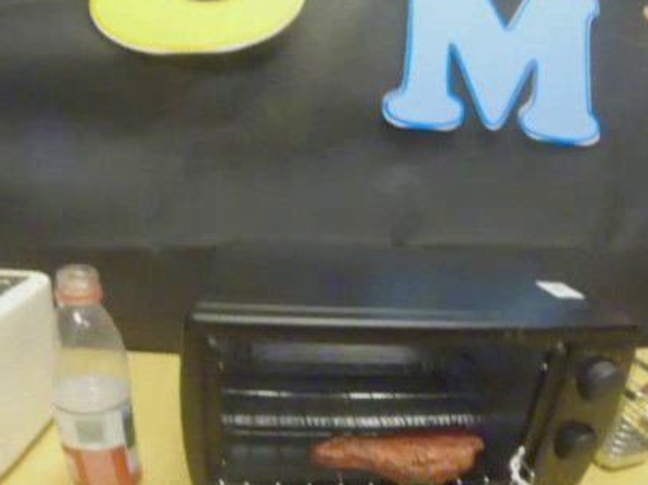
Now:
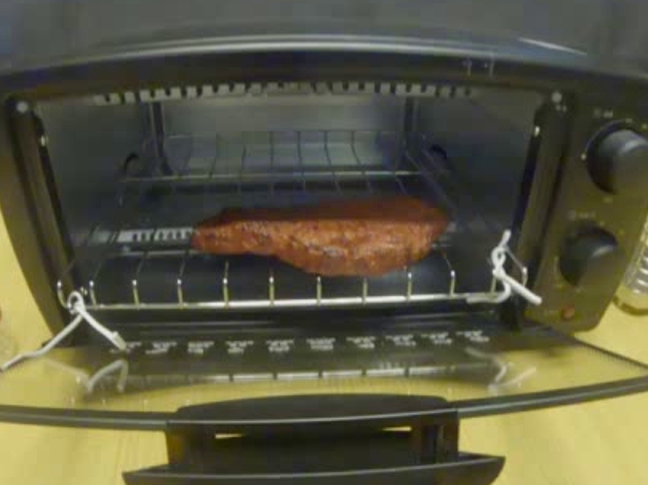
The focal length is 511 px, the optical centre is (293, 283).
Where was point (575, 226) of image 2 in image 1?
[565, 424]
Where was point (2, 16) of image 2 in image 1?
[106, 189]
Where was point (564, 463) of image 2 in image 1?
out of view
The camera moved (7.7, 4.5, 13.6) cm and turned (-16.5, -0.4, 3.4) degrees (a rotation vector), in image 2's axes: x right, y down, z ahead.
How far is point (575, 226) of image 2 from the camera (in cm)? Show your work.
Match in image 1: (565, 424)
Lens distortion: too large to triangulate
Depth ≈ 26.0 cm
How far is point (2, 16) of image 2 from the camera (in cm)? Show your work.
Match in image 1: (106, 189)
Lens distortion: too large to triangulate
Depth ≈ 44.8 cm
